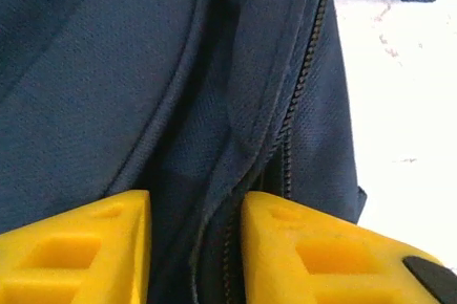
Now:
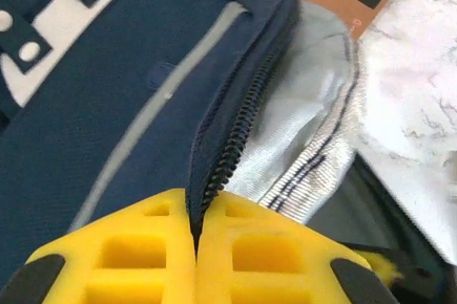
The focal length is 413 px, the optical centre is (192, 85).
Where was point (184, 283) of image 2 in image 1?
on the gripper
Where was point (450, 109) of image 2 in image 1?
out of view
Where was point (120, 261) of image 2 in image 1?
on the gripper
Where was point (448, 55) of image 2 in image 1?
out of view
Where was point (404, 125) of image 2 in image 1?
out of view
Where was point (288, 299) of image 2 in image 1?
on the gripper
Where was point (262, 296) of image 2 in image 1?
on the gripper
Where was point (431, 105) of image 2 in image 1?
out of view
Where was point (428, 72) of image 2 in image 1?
out of view
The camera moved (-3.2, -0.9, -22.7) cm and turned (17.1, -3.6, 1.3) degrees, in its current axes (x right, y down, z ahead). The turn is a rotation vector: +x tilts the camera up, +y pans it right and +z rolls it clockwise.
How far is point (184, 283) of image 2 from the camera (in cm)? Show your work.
In image 1: it moves with the camera, so can't triangulate
Depth ≈ 5.8 cm
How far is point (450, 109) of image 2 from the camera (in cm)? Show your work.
In image 1: out of view, so can't triangulate
Depth ≈ 41.9 cm
